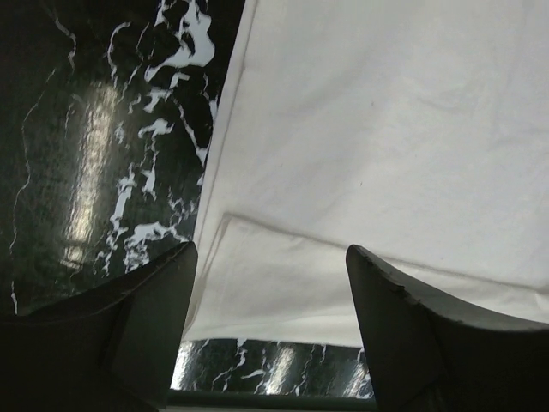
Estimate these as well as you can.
Estimate the camera's range to the spot at pixel 65,215. (Unit: centimetres) No need to be exact. Number only.
=> 23
Say which is more distant from the camera: the spot at pixel 498,351 or the spot at pixel 103,260.
=> spot at pixel 103,260
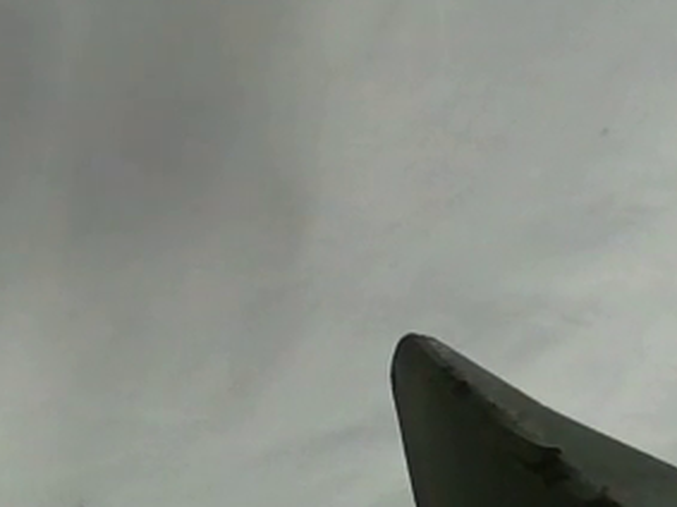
Estimate the camera's range to the spot at pixel 427,53. (Unit: centimetres) No need to be exact. Number only.
=> 19
Say which is more distant from the camera: the spot at pixel 273,501 or the spot at pixel 27,321.
=> spot at pixel 273,501
